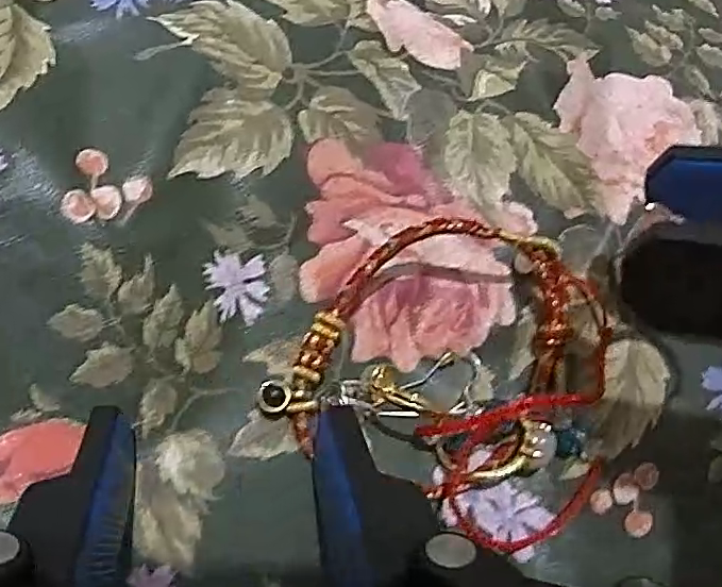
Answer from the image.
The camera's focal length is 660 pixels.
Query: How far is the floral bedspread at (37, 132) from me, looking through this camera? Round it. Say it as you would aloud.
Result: five inches
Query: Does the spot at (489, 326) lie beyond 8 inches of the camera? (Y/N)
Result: N
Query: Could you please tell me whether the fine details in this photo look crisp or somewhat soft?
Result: The fine details look somewhat soft and slightly smeared.
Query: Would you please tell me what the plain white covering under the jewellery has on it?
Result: The covering isn't plain white; it is dark green with a printed pattern of flowers, leaves and berries.
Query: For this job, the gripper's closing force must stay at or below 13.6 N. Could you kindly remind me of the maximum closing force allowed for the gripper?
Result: The maximum closing force allowed is 13.6 N.
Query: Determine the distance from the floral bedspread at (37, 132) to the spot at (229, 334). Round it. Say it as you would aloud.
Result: two inches
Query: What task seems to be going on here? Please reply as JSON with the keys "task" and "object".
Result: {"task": "apparently picking up or handling jewellery with a gripper", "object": "braided cord bracelet in a small pile of jewellery"}
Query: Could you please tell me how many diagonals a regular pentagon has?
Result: A regular pentagon has five diagonals.
